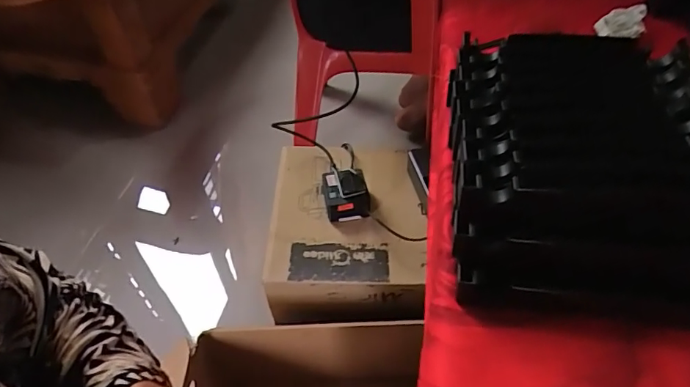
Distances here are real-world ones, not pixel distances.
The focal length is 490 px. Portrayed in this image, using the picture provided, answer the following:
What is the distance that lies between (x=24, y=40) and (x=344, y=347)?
1007 mm

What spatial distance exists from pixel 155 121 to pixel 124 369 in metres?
1.077

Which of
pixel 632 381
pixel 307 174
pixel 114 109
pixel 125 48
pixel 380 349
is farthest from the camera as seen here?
pixel 114 109

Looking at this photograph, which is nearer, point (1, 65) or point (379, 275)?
point (379, 275)

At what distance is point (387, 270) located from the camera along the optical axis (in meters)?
0.775

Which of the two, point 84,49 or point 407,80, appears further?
point 407,80

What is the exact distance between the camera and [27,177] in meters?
1.345

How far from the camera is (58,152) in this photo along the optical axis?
132.5 cm

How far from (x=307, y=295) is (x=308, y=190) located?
0.207 metres

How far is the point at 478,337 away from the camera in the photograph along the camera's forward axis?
0.355m

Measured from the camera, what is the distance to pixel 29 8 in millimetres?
1062

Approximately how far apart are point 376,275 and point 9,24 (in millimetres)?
1001

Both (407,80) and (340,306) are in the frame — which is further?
(407,80)

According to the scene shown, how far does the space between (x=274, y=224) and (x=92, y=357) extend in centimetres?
49.5

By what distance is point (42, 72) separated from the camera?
1185 mm

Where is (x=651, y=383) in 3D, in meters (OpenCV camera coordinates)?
(0.203, 0.126, 0.324)

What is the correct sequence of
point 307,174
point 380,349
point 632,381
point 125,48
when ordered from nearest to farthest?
point 632,381, point 380,349, point 307,174, point 125,48

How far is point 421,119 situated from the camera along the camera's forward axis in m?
1.304

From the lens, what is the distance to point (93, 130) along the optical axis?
1.292 m

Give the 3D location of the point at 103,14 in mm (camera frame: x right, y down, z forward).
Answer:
(-502, -372, 1016)

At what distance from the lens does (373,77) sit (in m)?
1.296

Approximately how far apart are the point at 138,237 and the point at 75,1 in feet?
3.135

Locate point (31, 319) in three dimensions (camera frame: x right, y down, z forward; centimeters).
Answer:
(-18.8, 7.5, 29.3)
